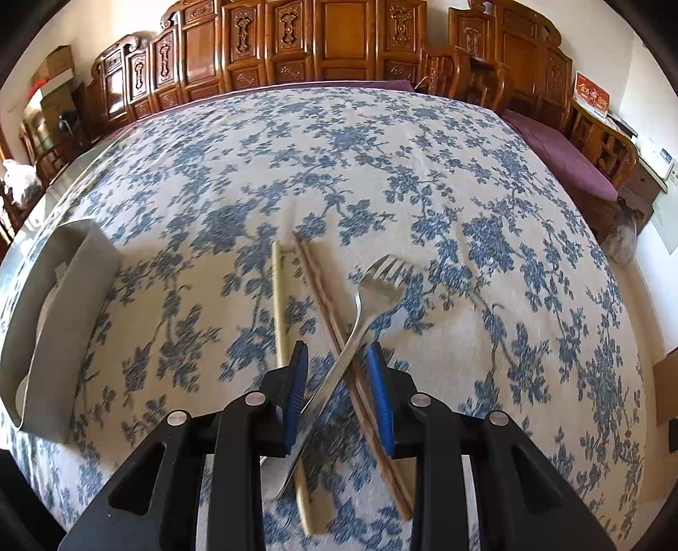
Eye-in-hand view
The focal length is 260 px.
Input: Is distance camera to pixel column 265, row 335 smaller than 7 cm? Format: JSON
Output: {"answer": false}
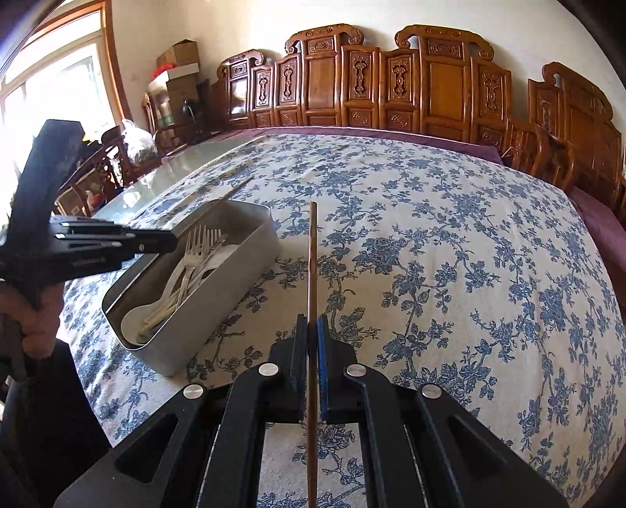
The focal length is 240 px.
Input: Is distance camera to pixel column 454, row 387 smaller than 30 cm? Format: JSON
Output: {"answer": true}
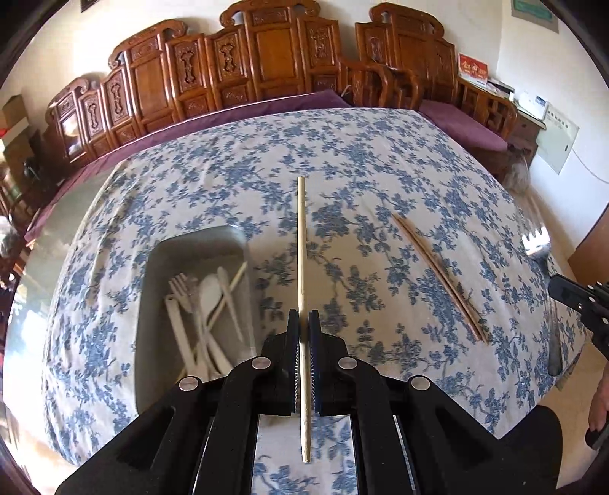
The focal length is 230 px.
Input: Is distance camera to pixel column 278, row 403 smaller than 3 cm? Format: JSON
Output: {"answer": false}
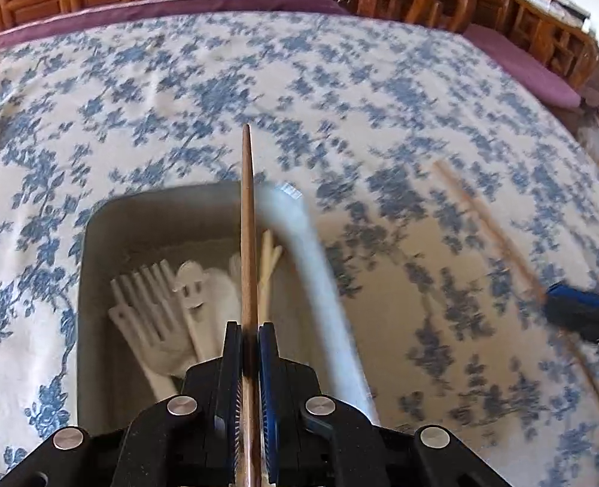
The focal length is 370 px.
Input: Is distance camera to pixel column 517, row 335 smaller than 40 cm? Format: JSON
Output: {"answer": true}
